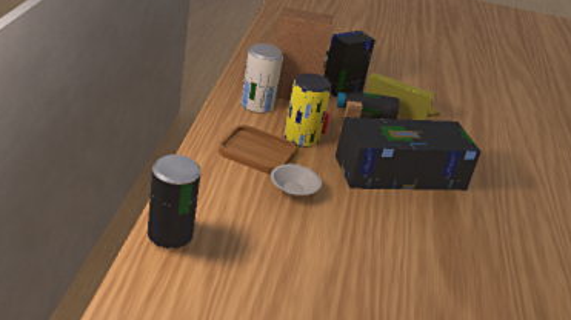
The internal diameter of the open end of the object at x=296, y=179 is 7 centimetres.
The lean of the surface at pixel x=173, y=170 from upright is 89 deg.
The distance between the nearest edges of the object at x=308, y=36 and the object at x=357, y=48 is 3 centimetres.
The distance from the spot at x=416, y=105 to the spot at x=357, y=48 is 16 centimetres.
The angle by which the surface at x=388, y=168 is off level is 90 deg.
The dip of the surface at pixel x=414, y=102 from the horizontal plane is 89 deg.
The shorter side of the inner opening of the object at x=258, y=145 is 9 centimetres.
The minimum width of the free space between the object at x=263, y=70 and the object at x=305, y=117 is 7 centimetres.
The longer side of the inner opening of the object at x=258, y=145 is 11 centimetres.
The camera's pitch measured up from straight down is 57 deg.
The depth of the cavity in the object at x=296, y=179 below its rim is 2 centimetres.
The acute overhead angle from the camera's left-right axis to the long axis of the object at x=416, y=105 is 27 deg.
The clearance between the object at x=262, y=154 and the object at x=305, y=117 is 1 centimetre.
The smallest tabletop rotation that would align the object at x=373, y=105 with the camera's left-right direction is 3 deg.
